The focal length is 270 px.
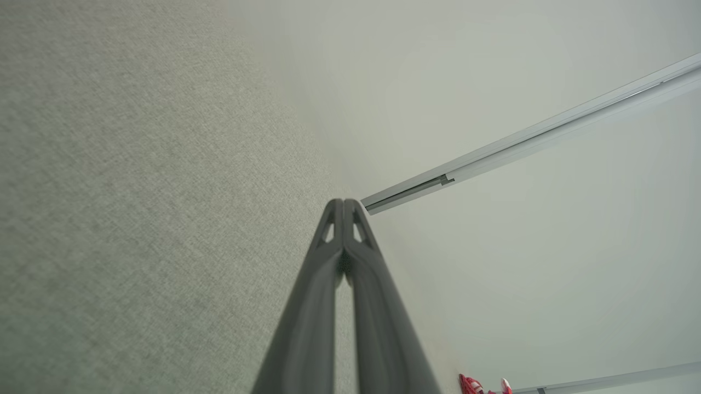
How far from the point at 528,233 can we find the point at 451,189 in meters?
0.261

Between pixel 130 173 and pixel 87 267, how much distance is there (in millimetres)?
56

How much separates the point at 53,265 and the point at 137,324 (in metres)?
0.046

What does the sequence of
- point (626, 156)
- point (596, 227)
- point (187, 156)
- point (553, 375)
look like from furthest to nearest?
1. point (553, 375)
2. point (596, 227)
3. point (626, 156)
4. point (187, 156)

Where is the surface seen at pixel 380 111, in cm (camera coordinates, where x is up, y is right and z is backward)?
(18.5, 7.2, -66.3)

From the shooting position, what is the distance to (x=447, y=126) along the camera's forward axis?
652 millimetres

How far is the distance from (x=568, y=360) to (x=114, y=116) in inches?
56.76

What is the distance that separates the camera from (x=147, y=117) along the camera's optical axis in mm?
175

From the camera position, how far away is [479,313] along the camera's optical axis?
0.929 m

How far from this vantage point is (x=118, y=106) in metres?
0.162

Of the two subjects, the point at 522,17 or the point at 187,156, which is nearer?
the point at 187,156

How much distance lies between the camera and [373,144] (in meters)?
0.705

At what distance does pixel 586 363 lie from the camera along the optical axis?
96.3 cm

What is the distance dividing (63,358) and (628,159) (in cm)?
94.6

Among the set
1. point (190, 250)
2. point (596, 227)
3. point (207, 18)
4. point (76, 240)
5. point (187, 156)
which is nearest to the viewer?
point (76, 240)

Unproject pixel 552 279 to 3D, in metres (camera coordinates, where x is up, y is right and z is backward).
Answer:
(-0.290, 0.619, -0.812)

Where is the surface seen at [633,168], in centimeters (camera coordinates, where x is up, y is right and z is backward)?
(4.2, 68.4, -62.5)

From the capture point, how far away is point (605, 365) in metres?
0.955

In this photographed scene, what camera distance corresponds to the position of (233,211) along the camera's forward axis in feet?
0.663

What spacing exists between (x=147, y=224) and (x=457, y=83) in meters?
0.632

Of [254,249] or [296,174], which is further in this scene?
[296,174]

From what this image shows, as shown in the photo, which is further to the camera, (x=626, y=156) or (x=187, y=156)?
(x=626, y=156)

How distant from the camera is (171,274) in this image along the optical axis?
0.149 m
